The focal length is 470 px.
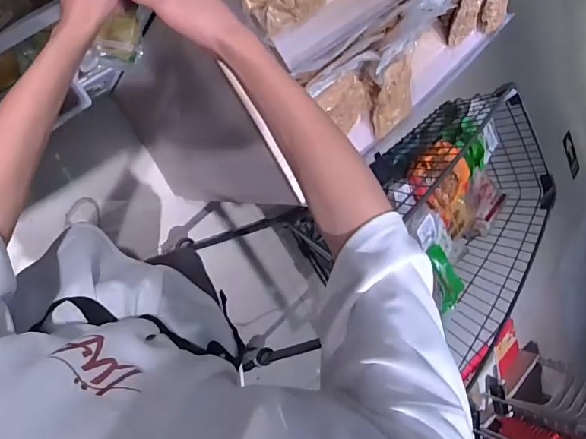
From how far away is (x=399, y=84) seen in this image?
2.539 feet

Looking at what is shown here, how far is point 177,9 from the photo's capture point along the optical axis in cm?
37.5

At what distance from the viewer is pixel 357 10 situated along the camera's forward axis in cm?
62.0

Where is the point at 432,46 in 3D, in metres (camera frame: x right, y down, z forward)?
(0.312, -0.331, 0.898)

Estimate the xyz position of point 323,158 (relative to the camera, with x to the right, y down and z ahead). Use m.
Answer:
(0.026, -0.049, 0.382)

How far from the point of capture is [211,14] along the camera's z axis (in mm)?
374

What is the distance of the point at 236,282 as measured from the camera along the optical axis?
5.335 feet

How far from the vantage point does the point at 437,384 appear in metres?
0.302

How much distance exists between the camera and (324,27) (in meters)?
0.592

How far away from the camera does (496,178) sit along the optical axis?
1339mm

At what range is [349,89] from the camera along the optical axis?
70.9 centimetres
